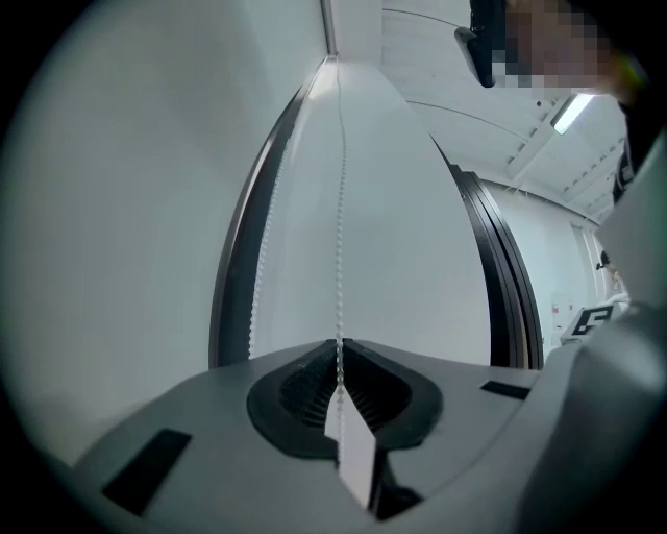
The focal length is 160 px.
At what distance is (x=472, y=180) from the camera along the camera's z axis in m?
0.372

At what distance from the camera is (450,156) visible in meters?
1.250

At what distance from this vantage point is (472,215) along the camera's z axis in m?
0.338

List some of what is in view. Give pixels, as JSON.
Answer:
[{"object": "bead chain", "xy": [340, 210]}]

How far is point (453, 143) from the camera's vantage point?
1111 mm
